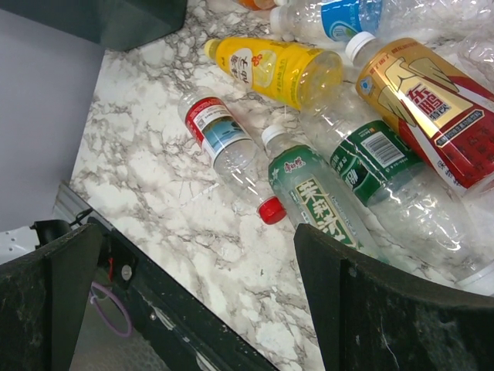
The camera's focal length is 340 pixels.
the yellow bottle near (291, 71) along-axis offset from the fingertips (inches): 9.3
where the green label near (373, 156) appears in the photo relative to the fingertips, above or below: above
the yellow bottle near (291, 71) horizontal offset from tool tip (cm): 9.4 to the right
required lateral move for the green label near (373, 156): right
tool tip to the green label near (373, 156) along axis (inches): 5.0
